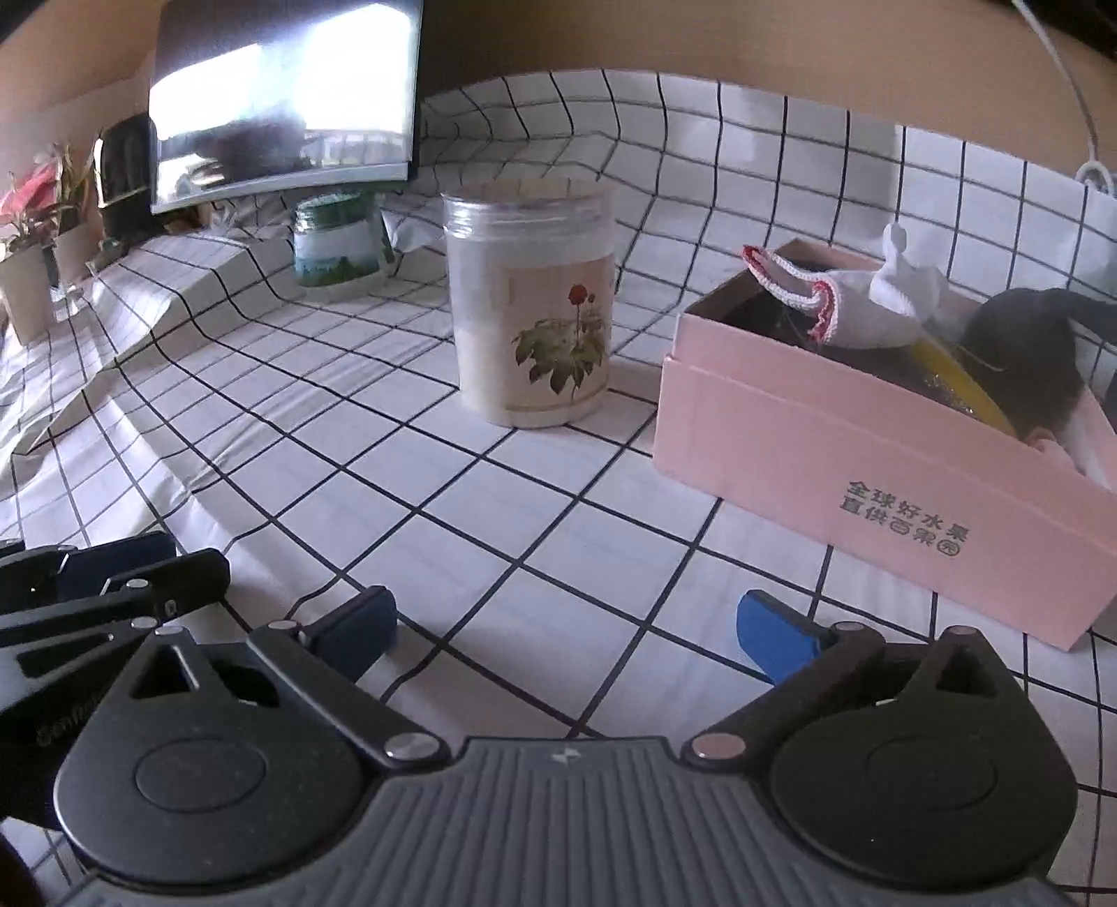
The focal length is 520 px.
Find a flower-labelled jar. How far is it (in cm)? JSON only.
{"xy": [535, 301], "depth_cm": 19.6}
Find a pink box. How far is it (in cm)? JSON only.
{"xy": [873, 454], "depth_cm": 14.5}
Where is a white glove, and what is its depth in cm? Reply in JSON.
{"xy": [873, 308], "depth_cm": 14.4}
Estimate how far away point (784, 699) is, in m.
0.065
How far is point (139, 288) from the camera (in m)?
0.391
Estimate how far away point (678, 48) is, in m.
0.307
